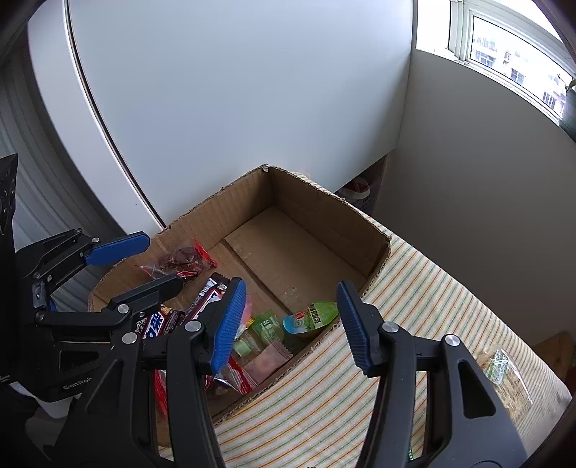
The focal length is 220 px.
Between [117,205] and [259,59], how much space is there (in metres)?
0.216

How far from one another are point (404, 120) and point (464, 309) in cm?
52.6

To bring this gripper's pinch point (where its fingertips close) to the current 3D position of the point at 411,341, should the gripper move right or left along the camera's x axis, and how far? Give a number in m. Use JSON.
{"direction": "right", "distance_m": 0.043}

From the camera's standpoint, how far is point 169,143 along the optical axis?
18.7 cm

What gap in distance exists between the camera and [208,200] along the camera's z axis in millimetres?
214

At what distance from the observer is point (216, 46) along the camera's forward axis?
0.505 feet

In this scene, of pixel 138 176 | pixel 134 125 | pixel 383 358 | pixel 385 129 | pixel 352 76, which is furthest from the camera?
pixel 385 129

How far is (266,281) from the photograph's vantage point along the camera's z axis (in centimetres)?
21.4

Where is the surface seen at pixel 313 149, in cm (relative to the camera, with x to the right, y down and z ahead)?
(3.9, -12.8, 35.1)

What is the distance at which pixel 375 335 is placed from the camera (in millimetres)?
71

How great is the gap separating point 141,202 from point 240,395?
20.9 cm

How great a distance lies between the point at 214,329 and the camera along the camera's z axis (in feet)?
0.249

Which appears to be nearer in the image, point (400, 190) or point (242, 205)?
point (242, 205)

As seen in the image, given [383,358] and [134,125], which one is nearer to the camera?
[383,358]

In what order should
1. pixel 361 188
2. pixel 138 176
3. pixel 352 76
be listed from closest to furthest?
pixel 138 176 → pixel 352 76 → pixel 361 188

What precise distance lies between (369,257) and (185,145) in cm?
21.6

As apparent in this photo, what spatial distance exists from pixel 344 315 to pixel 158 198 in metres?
0.218

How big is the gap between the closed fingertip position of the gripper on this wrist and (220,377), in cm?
9.7

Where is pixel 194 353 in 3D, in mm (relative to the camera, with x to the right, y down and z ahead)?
(-33, 44, 63)

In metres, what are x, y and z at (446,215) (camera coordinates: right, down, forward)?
(0.480, -0.035, 0.554)

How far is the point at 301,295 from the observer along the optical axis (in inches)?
7.99

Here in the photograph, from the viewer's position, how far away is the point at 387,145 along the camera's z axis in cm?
53.7

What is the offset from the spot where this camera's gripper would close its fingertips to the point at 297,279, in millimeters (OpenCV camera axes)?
(7, 15, 84)

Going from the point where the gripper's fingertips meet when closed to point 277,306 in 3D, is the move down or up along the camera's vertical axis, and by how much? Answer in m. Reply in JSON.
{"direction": "down", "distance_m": 0.038}

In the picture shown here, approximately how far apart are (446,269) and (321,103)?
2.341 ft

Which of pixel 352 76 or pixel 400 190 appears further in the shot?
pixel 400 190

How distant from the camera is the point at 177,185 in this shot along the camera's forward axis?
0.223 meters
